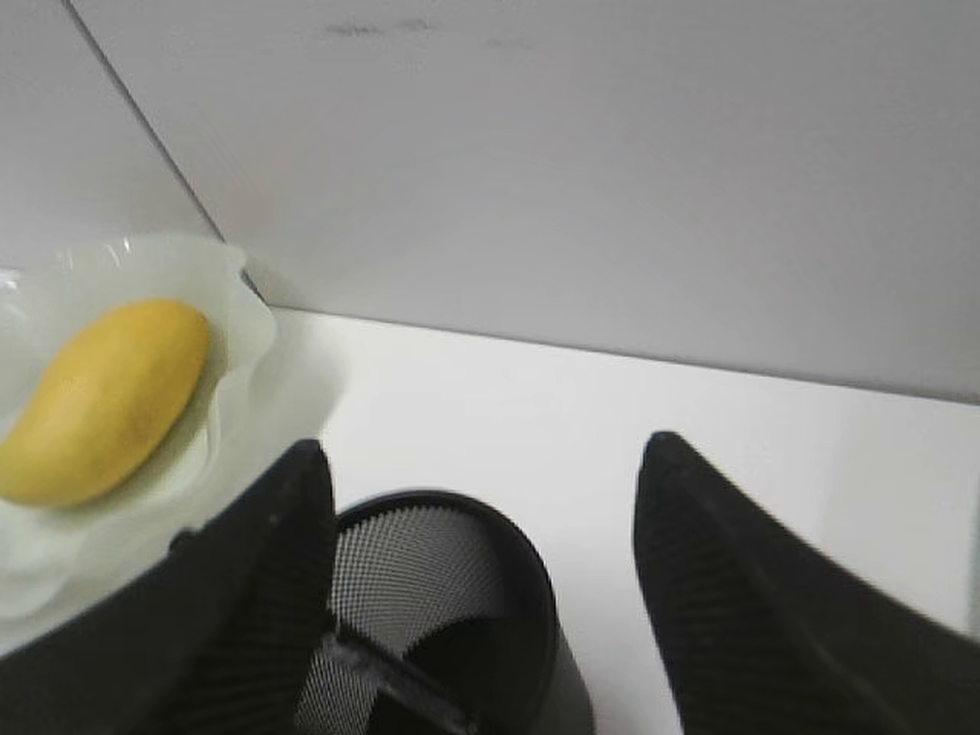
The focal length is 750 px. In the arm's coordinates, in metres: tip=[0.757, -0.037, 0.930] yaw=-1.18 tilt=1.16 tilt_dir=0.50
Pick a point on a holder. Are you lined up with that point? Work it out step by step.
Holder: at (446, 614)
Spot straight below the gripper: (557, 646)
Gap right in the image ≈ -0.046 m
Gap up in the image ≈ 0.036 m
Image right, in the arm's axes = (cos(yaw), sin(yaw)) = (cos(-1.18), sin(-1.18)) = (0.381, -0.925)
Image up, in the arm's axes = (-sin(yaw), cos(yaw)) = (0.925, 0.381)
Move = gap right × image right + gap up × image up = -0.046 × (0.381, -0.925) + 0.036 × (0.925, 0.381) = (0.016, 0.056) m
New position = tip + move = (0.757, -0.037) + (0.016, 0.056) = (0.773, 0.019) m
Length of the move = √(0.016² + 0.056²) = 0.058 m
Lined up (within 0.02 m)? 0.058 ≥ 0.02, so no
